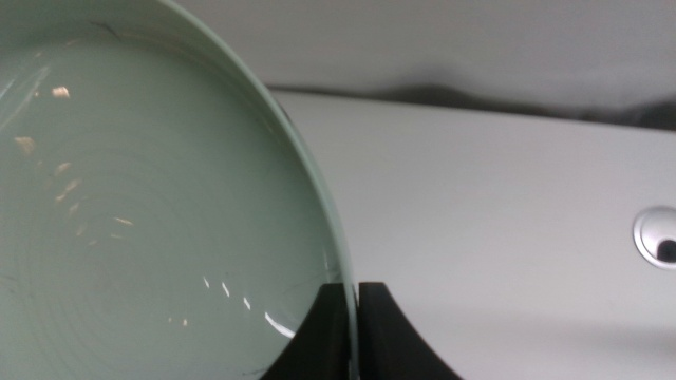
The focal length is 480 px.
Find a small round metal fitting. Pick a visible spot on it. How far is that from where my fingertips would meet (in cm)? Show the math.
Where the fingertips would meet: pixel (364, 316), depth ≈ 11.9 cm
Small round metal fitting: pixel (658, 234), depth ≈ 43.1 cm
Forward = object depth − fingertip depth = 43.1 − 11.9 = 31.2 cm
Right of the fingertips ≈ 28.1 cm
Down from the fingertips ≈ 1.0 cm
Distance = √(forward² + right² + down²) = √(31.2² + 28.1² + 1.0²) = 42.0 cm
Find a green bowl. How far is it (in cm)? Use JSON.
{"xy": [138, 211], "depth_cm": 14.5}
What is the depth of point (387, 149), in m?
0.473
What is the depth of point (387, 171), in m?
0.466
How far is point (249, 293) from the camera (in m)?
0.141
